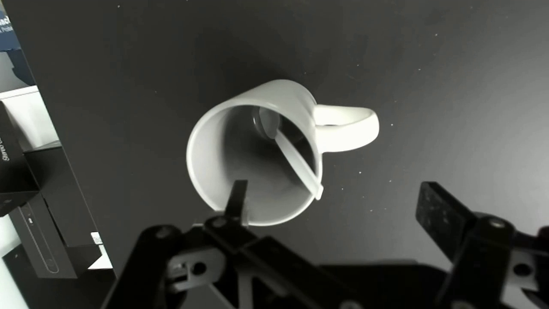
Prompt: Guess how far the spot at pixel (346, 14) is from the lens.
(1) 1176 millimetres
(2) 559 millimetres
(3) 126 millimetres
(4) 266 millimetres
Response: (4) 266 millimetres

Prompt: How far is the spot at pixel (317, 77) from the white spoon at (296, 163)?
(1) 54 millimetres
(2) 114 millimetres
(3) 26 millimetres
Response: (2) 114 millimetres

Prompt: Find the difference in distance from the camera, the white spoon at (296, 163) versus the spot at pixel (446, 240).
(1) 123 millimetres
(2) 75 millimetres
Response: (2) 75 millimetres

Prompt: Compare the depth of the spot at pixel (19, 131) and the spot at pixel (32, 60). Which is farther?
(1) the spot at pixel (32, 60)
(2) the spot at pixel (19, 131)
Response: (2) the spot at pixel (19, 131)

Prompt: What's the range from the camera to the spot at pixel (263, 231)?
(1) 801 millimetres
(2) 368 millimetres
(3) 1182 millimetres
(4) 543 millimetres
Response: (2) 368 millimetres

